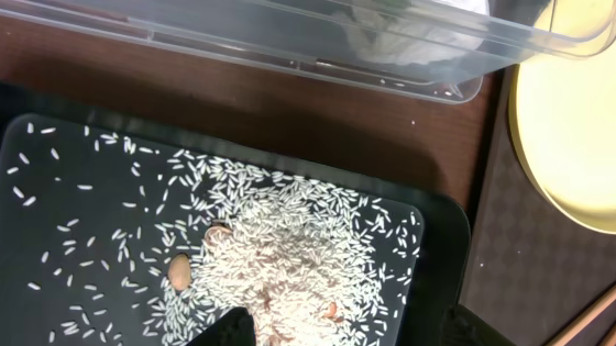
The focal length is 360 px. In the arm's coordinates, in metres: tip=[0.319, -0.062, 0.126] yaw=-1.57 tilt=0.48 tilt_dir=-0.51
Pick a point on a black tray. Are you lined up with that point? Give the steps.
Black tray: at (14, 102)
Going straight down, the gripper lands at: (291, 244)
Error right in the picture ≈ -0.138 m
Error up in the picture ≈ 0.077 m
Picture right, in the arm's axes = (cos(yaw), sin(yaw)) = (cos(-1.57), sin(-1.57)) = (0.001, -1.000)
Picture up, in the arm's axes = (-sin(yaw), cos(yaw)) = (1.000, 0.001)
Move = error right * picture right + error up * picture up = -0.138 * (0.001, -1.000) + 0.077 * (1.000, 0.001) = (0.077, 0.138) m
New position = tip + move = (0.319, -0.062) + (0.077, 0.138) = (0.396, 0.076) m
Distance to move = sqrt(0.077^2 + 0.138^2) = 0.158 m
Lined up (within 0.02 m)? 0.158 >= 0.02, so no
